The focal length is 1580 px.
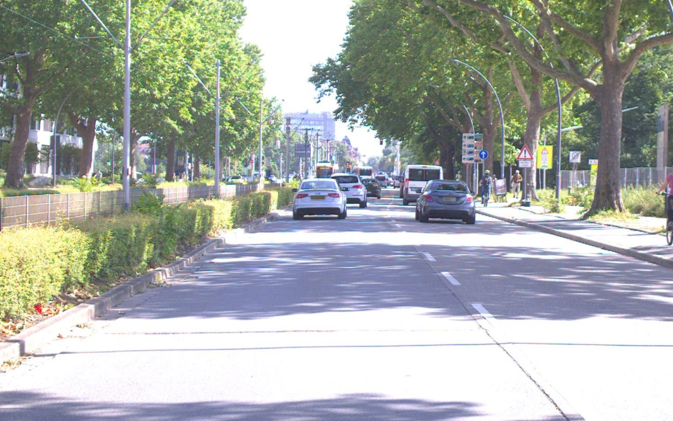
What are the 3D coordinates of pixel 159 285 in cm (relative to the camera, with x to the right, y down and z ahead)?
(-243, 103, 2170)

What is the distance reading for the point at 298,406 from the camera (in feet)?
34.5

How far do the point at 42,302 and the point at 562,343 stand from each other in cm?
493

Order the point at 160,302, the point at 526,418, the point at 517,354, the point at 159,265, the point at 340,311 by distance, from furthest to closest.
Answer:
1. the point at 159,265
2. the point at 160,302
3. the point at 340,311
4. the point at 517,354
5. the point at 526,418

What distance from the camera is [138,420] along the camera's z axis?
32.7ft

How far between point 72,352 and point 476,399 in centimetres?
477

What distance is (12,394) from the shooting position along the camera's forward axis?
11.3 metres

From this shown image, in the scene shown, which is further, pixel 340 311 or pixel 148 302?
pixel 148 302

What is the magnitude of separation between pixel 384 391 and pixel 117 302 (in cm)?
751

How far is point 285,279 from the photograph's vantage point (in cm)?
2332

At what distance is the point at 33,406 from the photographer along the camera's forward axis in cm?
1065

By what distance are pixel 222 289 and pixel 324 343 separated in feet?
22.6

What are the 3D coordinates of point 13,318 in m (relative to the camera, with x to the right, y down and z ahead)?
(-2.84, 0.94, 13.89)

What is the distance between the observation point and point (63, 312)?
16634 mm

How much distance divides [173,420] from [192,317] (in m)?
7.43

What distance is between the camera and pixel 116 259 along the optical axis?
63.6 ft

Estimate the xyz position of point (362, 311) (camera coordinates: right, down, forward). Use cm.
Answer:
(29, 114, 1800)

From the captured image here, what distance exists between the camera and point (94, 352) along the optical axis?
14041mm

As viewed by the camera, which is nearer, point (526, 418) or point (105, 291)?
point (526, 418)

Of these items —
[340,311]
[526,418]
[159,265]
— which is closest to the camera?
[526,418]

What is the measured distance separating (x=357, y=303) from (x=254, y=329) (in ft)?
10.1

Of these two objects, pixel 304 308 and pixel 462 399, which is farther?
pixel 304 308

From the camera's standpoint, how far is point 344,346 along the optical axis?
564 inches
